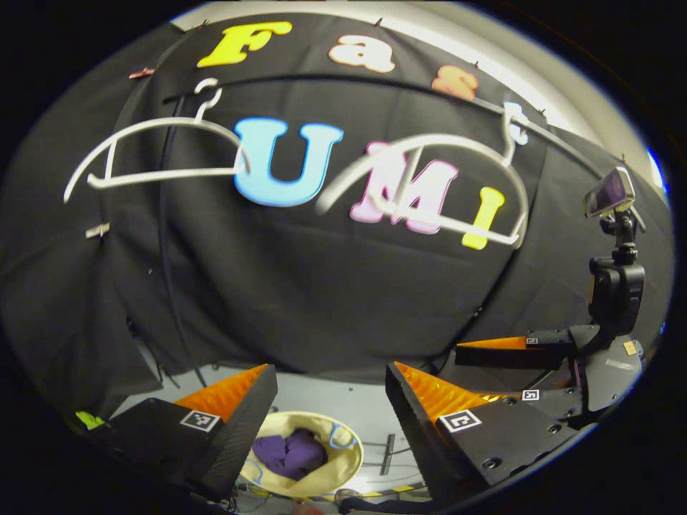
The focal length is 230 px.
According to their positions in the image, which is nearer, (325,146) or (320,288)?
(325,146)

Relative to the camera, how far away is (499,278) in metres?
0.875

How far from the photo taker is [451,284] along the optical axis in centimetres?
83.3

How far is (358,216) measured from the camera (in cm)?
68.3

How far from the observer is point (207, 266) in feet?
2.127

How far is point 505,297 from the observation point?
88.4 cm

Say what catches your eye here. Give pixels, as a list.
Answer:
- hamper (343, 468)

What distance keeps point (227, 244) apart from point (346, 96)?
2.129 ft

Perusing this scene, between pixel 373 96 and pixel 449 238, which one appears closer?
pixel 373 96

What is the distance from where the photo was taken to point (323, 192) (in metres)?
0.640

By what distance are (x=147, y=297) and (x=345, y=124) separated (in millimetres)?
1001

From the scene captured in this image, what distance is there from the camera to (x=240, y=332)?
0.826 metres

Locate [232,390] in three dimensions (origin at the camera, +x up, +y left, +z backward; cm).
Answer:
(-8.4, 6.0, -9.6)

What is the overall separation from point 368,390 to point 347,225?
0.986 meters

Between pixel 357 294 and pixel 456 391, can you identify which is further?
pixel 357 294

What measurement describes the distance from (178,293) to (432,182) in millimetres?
1010

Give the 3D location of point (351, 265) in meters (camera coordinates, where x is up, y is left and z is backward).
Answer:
(-0.031, -0.025, -0.748)

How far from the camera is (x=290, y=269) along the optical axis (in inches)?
28.48
